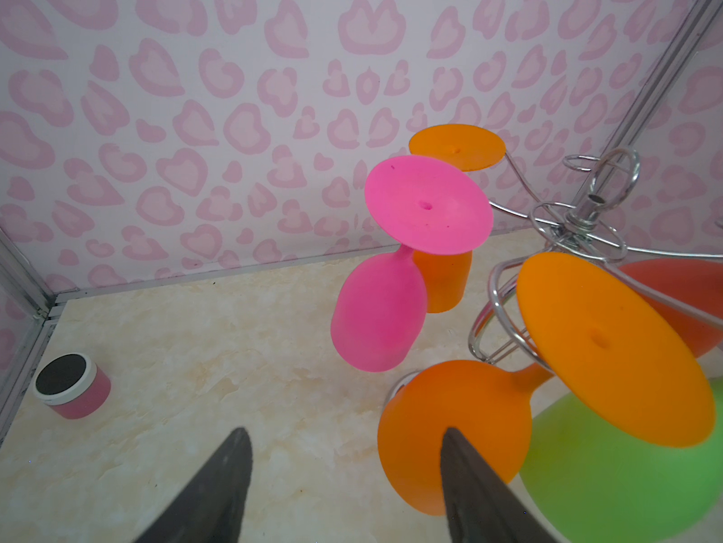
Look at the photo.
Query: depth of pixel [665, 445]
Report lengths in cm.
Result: approximately 9.9 cm
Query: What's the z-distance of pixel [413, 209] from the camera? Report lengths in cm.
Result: approximately 17.6 cm
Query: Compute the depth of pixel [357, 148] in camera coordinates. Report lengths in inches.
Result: approximately 21.6 in
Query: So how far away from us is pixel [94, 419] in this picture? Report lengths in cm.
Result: approximately 38.1 cm
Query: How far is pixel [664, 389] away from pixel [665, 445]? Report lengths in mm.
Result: approximately 24 mm
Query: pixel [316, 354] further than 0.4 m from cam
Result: yes
